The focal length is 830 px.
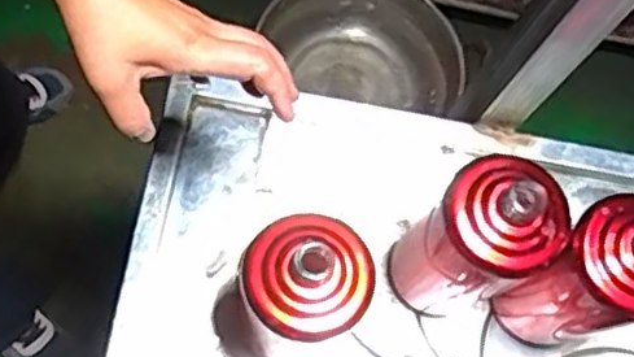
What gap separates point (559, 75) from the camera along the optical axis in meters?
0.671

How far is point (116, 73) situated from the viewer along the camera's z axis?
0.477m

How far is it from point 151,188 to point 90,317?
697 mm

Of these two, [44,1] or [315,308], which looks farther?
[44,1]

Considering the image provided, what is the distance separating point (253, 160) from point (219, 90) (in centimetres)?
6.9

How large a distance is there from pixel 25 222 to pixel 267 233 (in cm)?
94.8

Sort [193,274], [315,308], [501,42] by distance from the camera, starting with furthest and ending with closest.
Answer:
[501,42] > [193,274] > [315,308]

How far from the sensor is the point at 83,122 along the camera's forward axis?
4.873 ft

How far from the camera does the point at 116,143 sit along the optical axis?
1.490 meters

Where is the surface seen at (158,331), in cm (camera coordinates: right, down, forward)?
(-12.8, 12.4, 66.0)

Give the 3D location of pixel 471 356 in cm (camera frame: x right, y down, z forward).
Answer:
(12.4, 14.4, 68.3)

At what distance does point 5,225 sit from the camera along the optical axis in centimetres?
134.0

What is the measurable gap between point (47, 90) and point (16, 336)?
44.5 centimetres

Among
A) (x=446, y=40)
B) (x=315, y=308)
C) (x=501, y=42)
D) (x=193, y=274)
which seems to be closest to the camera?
(x=315, y=308)

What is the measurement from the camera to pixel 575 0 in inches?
23.48

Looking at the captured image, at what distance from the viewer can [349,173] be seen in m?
0.749

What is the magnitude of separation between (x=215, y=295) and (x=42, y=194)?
2.701ft

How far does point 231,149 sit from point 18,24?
103.8 centimetres

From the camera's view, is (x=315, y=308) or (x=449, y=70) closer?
(x=315, y=308)

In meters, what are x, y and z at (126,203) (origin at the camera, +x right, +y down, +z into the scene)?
(-0.338, 0.043, 1.449)

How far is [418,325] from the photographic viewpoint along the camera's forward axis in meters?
0.697

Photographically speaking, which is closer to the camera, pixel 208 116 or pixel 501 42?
pixel 208 116

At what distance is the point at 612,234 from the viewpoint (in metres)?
0.564
